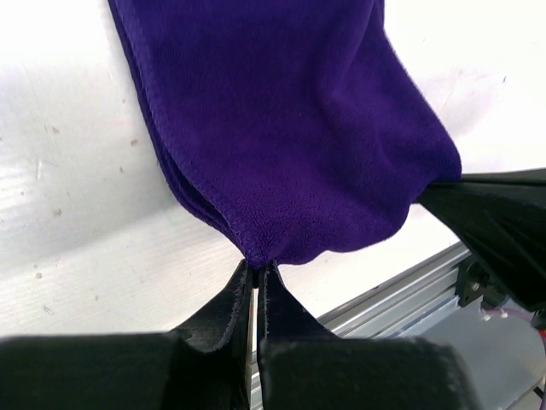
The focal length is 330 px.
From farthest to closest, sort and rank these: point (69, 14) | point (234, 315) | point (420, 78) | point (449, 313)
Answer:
point (449, 313), point (420, 78), point (69, 14), point (234, 315)

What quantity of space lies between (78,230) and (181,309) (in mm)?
84

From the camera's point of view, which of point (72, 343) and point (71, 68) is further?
point (71, 68)

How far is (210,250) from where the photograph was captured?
21.2cm

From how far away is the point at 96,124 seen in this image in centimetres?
15.5

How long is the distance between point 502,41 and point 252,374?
32.6cm

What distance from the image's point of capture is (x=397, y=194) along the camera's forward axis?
17.6 centimetres

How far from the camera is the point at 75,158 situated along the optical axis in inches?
6.14

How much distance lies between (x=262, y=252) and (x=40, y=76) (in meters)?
0.119

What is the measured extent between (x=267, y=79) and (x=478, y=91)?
201mm

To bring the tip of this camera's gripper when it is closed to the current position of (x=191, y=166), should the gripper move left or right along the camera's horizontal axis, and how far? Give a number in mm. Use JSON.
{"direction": "left", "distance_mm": 33}

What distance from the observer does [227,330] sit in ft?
0.243

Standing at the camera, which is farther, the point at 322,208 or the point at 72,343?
the point at 322,208

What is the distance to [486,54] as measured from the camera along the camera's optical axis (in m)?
0.263

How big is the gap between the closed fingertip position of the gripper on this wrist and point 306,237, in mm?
24

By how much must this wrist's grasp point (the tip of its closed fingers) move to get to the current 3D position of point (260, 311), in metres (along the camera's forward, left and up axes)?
(-0.058, -0.003, -0.004)

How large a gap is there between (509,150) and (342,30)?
25.7 centimetres

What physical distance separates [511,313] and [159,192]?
550mm

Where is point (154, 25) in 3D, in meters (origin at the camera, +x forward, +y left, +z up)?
(0.145, 0.055, 0.080)

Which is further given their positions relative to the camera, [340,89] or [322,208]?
[340,89]

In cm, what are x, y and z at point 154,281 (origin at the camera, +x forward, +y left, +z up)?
(20.1, 7.5, -4.5)

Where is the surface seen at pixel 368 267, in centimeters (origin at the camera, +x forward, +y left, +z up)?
(29.9, -8.1, -5.4)

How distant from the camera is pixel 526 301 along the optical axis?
0.532 feet

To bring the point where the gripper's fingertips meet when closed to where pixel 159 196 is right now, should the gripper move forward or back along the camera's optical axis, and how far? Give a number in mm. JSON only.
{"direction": "forward", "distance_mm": 34}

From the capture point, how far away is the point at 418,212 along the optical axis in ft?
0.992

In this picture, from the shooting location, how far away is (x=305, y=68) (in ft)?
0.605

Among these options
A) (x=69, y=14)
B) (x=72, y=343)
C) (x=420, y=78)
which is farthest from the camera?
(x=420, y=78)
